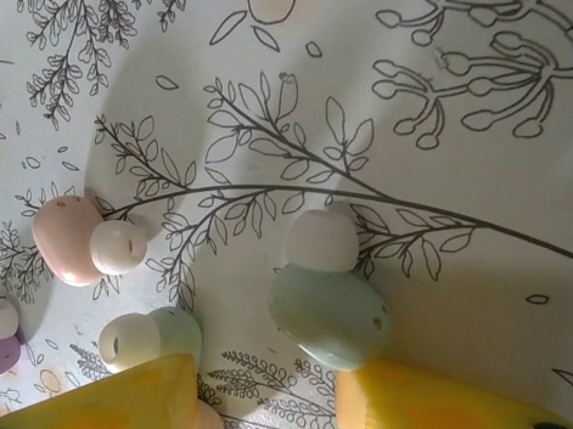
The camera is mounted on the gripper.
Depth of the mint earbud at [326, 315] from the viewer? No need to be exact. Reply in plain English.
Seen from the camera, the mint earbud at [326, 315] lies at a depth of 0.08 m.
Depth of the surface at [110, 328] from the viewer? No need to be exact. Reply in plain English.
Seen from the camera, the surface at [110, 328] lies at a depth of 0.10 m.
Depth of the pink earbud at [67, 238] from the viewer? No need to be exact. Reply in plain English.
Seen from the camera, the pink earbud at [67, 238] lies at a depth of 0.10 m.
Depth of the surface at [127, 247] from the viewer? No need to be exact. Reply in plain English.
Seen from the camera, the surface at [127, 247] lies at a depth of 0.10 m.
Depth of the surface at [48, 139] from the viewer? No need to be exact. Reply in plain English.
Seen from the camera, the surface at [48, 139] lies at a depth of 0.11 m.
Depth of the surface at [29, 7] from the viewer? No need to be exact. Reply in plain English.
Seen from the camera, the surface at [29, 7] lies at a depth of 0.10 m.
